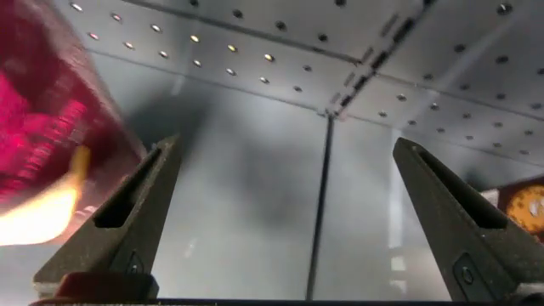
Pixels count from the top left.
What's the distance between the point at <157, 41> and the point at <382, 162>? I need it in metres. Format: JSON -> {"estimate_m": 0.21}
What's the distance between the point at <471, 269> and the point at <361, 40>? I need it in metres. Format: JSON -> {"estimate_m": 0.14}
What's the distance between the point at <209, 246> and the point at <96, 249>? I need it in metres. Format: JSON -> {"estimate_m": 0.13}
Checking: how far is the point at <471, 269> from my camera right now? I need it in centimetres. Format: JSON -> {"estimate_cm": 8}
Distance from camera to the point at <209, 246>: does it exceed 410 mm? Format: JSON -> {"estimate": false}
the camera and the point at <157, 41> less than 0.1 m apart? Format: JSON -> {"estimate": false}
